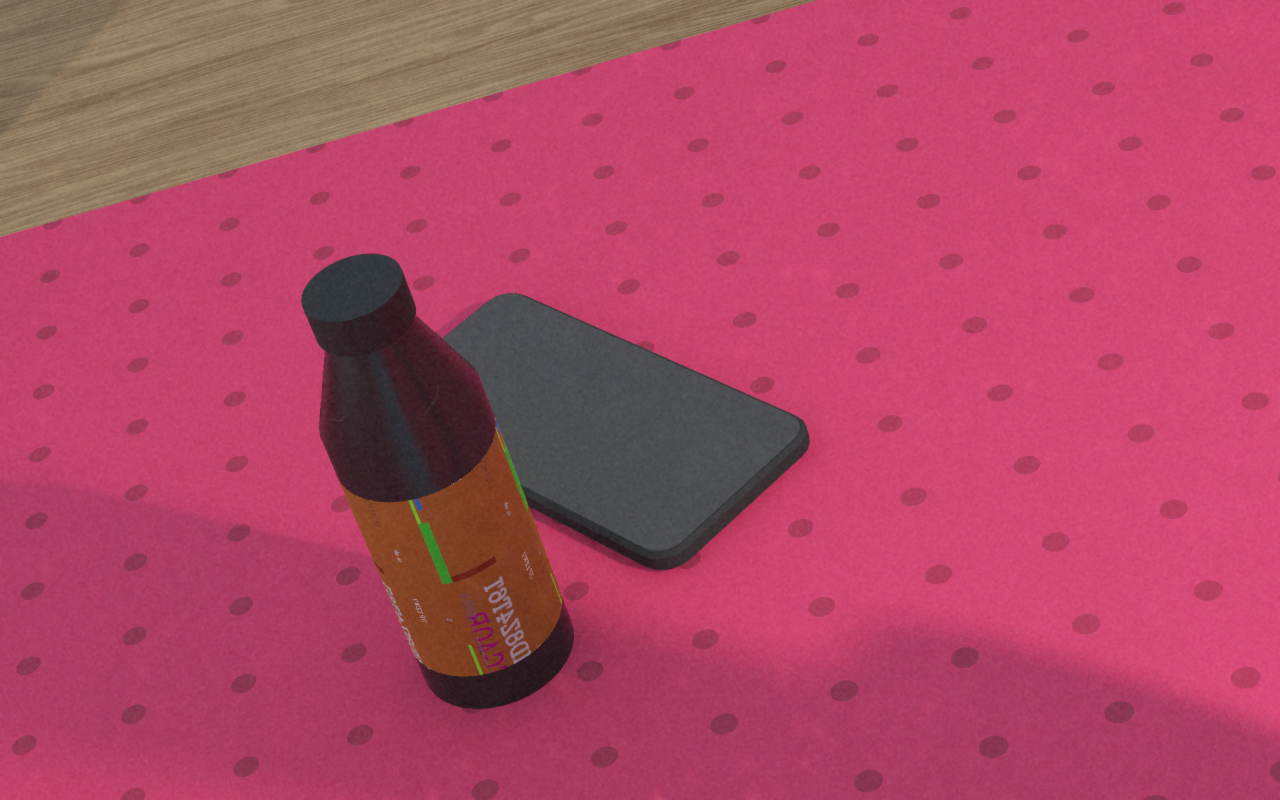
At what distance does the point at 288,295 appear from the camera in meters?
1.066

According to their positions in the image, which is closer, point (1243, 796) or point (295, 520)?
point (1243, 796)

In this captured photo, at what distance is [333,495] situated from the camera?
97.0 cm

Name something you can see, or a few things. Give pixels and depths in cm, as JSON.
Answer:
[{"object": "bottle", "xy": [433, 491], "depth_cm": 81.6}]

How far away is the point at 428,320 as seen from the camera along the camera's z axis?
103.2cm

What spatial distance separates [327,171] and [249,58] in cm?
144.5

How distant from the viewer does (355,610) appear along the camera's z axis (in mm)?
923

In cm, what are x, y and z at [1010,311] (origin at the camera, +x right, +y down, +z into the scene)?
(12.5, -3.0, 95.4)

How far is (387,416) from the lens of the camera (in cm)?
80.3

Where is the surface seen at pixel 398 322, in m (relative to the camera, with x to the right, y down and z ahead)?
(-0.068, -0.022, 0.794)

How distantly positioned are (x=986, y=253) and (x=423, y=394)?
25.8 cm

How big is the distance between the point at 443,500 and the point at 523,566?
44mm

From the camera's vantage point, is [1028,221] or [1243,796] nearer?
[1243,796]

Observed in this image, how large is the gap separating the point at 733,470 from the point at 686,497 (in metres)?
0.018

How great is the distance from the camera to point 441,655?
86.1cm

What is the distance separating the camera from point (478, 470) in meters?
0.822

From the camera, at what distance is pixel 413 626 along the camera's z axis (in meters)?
0.859

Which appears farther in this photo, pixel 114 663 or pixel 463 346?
pixel 463 346
